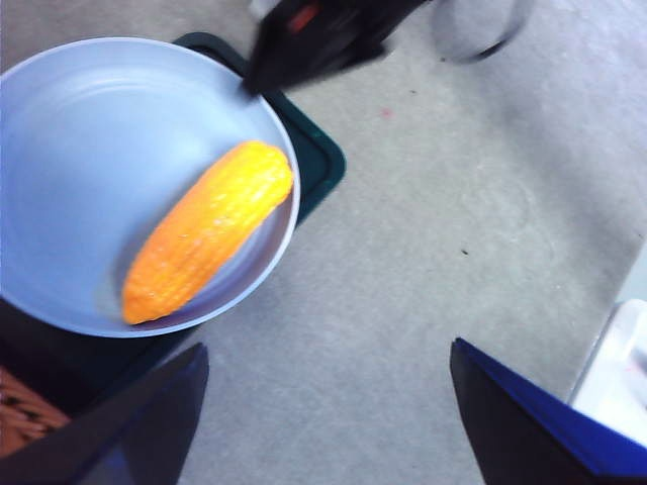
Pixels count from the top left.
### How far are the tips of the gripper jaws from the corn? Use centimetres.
Around 16 cm

